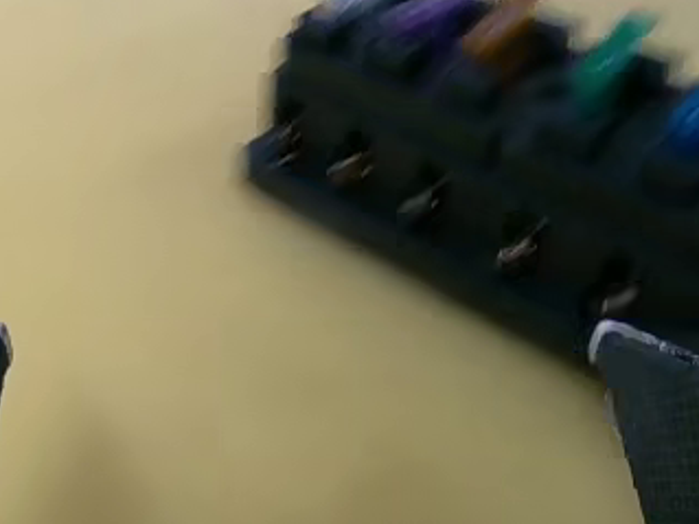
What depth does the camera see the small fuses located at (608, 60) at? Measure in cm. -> 14.5
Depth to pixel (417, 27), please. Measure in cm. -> 15.9
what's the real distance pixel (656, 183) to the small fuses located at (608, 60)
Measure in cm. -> 2.2
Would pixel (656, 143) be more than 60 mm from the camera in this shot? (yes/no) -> yes
